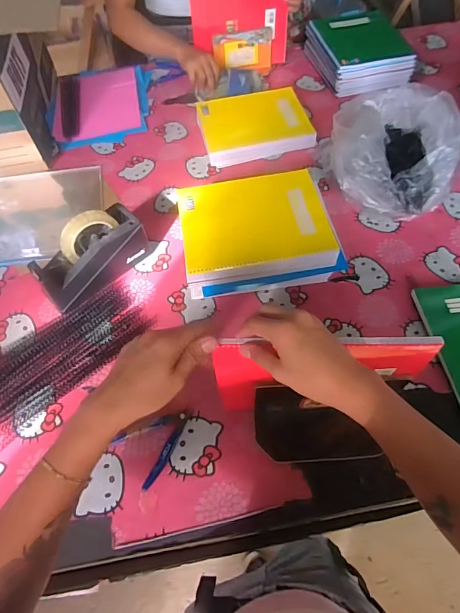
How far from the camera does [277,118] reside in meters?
0.914

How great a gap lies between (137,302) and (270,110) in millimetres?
583

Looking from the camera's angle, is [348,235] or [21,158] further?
[21,158]

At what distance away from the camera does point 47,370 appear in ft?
2.128

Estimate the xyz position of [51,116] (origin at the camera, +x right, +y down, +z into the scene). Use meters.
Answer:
(-0.469, -0.501, 1.015)

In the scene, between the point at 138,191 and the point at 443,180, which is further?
the point at 138,191

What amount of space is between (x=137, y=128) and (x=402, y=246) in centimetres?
72.2

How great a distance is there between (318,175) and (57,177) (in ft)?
2.086

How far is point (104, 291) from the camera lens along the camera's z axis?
2.368 feet

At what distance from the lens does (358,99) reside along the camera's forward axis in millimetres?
805

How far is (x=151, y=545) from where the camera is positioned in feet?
1.699

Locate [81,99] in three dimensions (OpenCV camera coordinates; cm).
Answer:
(-41.5, -58.1, 107.6)

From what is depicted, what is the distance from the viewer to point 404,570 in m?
1.218

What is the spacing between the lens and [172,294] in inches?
28.35

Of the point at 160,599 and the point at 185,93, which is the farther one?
the point at 160,599

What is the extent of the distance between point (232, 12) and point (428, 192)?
2.333 feet

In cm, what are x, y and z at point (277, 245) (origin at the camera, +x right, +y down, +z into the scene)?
(7.9, -10.0, 63.9)

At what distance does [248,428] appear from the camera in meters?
0.576

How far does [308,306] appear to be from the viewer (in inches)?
27.20

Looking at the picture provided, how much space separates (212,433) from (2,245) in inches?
23.66

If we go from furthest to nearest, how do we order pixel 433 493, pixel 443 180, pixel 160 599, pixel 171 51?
pixel 160 599 → pixel 171 51 → pixel 443 180 → pixel 433 493

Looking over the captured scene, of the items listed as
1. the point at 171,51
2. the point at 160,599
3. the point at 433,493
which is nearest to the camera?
the point at 433,493

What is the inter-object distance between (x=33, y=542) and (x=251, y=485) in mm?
293
